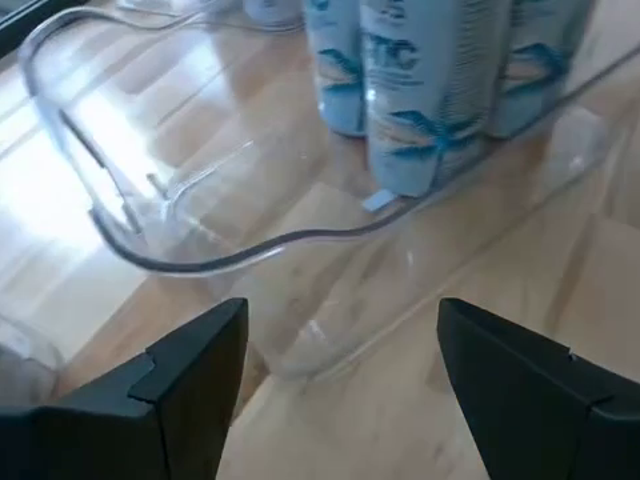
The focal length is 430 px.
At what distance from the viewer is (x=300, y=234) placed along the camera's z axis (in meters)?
0.225

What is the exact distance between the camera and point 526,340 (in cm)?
8.1

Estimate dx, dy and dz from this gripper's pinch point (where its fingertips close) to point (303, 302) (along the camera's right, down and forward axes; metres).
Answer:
(-0.015, 0.009, 0.092)

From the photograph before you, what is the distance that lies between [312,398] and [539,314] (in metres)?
0.101

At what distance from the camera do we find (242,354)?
0.099m

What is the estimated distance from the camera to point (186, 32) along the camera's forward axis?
370 millimetres

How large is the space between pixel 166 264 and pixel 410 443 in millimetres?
146

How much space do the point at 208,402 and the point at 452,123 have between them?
0.521ft

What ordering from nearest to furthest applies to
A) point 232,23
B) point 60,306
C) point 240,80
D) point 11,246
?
1. point 60,306
2. point 11,246
3. point 240,80
4. point 232,23

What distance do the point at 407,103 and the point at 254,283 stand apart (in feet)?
0.356

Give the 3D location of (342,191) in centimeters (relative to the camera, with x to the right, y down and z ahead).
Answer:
(1.2, -2.7, 23.9)

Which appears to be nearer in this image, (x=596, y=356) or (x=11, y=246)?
(x=596, y=356)

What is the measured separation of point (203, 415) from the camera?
0.075 m

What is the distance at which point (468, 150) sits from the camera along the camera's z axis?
21.3 cm

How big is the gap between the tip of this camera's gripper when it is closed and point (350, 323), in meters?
0.084

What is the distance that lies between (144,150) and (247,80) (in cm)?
9.0

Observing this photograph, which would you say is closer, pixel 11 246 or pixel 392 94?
pixel 392 94

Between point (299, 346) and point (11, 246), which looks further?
point (11, 246)

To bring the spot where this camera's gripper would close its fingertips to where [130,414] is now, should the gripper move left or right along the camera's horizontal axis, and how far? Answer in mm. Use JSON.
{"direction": "left", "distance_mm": 31}

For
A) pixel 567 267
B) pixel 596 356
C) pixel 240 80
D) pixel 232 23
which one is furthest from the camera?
pixel 232 23

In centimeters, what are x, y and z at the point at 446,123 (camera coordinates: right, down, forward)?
(5.5, -5.1, 18.9)

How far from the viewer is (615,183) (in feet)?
0.710

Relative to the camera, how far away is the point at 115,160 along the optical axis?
0.282 metres

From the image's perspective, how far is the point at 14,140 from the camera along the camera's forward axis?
31.3 cm

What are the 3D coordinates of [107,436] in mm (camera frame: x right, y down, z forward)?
(-23, 22, 46)

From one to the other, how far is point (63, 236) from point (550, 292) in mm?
258

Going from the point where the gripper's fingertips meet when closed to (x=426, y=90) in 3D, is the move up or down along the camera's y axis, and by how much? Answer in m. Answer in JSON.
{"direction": "up", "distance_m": 0.080}
